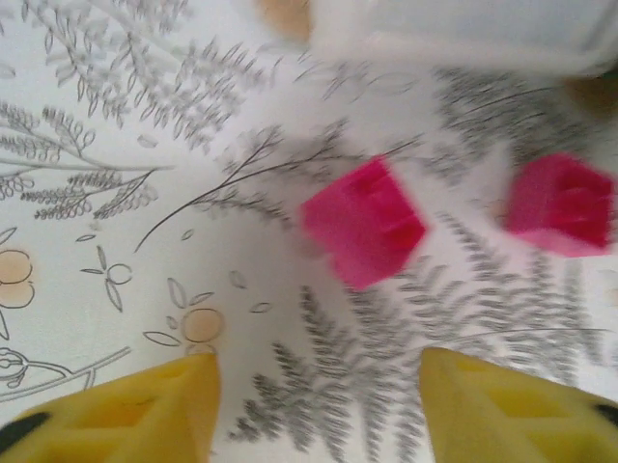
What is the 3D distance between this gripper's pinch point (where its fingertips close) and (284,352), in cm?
3.6

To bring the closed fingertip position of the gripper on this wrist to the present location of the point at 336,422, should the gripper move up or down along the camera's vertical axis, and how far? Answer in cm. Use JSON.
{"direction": "down", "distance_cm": 3.1}

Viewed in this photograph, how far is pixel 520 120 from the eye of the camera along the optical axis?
0.549 feet

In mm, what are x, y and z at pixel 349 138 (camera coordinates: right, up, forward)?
(14, 36, 144)

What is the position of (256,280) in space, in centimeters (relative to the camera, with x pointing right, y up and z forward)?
(-1.9, -1.6, 12.8)

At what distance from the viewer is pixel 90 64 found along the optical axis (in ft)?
0.402

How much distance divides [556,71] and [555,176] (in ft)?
0.129

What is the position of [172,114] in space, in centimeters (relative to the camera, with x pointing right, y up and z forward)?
(-4.8, 4.0, 12.8)

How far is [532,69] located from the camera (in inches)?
5.45

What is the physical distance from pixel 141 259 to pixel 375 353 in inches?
3.39

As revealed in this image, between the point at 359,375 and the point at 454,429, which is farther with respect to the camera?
the point at 359,375

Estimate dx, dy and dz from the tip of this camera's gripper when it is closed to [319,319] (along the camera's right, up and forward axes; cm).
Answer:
(0.1, 0.4, 3.8)

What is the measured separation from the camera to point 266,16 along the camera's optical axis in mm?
141

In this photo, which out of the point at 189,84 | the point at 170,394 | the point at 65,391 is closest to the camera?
the point at 170,394

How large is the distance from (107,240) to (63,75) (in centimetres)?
5.6

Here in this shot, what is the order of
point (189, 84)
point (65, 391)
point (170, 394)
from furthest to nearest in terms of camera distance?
point (189, 84) > point (65, 391) > point (170, 394)

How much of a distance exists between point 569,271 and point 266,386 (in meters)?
0.138

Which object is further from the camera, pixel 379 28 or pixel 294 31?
pixel 294 31

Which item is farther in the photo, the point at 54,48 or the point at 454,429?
the point at 54,48

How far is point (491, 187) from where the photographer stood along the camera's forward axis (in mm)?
158

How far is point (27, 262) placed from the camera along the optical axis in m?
0.111

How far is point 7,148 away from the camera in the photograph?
0.372ft

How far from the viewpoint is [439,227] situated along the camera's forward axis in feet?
0.490

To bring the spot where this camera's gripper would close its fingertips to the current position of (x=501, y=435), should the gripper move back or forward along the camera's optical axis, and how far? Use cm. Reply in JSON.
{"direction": "back", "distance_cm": 3.8}

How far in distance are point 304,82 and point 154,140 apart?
0.059m

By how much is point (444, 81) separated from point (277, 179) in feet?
0.282

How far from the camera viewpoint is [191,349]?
0.120m
